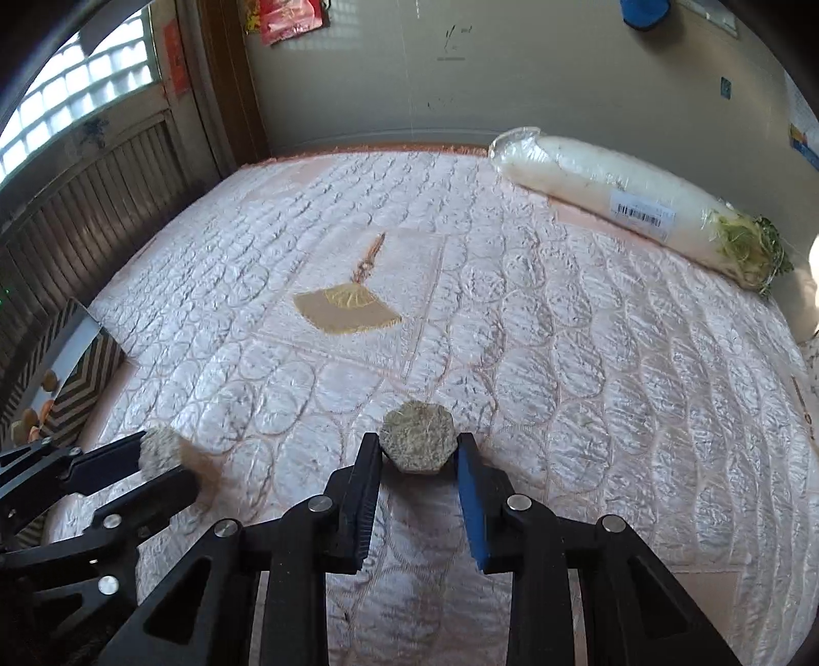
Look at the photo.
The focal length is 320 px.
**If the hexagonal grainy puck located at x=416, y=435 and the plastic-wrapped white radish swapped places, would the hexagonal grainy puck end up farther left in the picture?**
no

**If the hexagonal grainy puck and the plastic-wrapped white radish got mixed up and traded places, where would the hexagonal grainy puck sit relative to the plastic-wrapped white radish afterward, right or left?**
right

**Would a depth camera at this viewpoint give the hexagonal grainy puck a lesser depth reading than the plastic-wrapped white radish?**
yes

